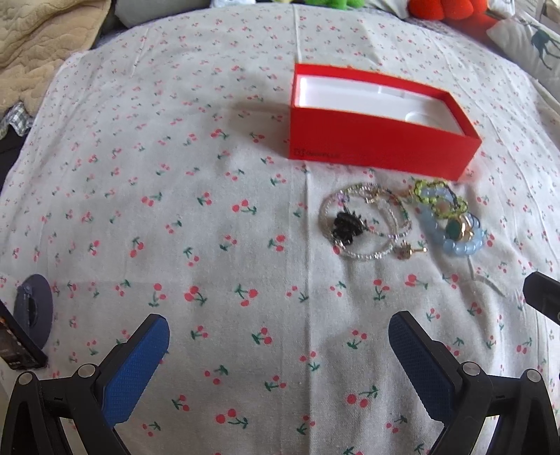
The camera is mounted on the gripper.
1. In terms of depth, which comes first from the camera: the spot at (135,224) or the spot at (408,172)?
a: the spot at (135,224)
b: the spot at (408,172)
a
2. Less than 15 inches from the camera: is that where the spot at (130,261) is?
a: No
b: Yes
b
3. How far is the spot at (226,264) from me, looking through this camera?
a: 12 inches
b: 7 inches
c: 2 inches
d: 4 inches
b
